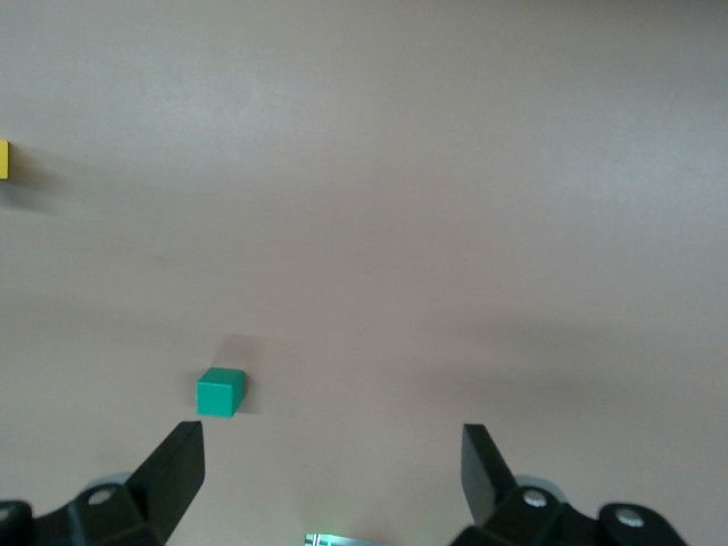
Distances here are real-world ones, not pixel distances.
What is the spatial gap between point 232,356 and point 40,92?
424 mm

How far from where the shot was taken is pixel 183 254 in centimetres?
59.9

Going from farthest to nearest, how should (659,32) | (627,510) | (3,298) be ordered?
(3,298) → (659,32) → (627,510)

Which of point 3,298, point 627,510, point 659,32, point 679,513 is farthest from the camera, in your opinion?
point 679,513

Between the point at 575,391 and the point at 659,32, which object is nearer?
the point at 659,32

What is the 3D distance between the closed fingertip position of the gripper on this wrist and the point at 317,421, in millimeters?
507

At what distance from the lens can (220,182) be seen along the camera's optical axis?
57.9 cm

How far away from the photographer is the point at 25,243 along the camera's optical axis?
0.600 m

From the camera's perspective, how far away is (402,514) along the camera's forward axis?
670 millimetres

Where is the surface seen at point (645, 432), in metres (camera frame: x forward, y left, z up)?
(0.633, -0.404, -0.230)

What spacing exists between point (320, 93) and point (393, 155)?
119mm

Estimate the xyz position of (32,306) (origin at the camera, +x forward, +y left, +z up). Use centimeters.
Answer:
(61.8, 47.4, -4.5)

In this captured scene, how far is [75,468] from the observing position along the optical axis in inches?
26.28

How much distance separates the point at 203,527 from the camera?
2.243 ft

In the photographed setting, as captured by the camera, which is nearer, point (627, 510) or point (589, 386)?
point (627, 510)

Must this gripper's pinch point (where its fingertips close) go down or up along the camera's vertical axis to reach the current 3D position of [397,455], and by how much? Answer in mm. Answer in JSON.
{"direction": "down", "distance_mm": 208}

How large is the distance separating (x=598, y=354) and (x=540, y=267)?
0.500 ft

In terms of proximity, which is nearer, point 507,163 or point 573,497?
point 507,163

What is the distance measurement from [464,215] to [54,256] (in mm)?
565

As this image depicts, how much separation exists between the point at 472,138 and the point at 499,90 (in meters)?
0.066

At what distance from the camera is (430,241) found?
587mm

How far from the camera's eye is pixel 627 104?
547 millimetres

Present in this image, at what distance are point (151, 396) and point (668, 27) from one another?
0.839 metres

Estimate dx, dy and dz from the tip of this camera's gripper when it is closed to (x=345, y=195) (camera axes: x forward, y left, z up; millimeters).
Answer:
(414, 18, 164)

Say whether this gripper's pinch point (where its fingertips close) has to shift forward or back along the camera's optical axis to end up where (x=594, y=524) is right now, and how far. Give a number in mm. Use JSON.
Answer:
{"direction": "back", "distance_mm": 63}

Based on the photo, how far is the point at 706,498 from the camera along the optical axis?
25.59 inches

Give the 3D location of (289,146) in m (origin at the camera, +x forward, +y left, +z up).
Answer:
(0.567, 0.100, 0.166)
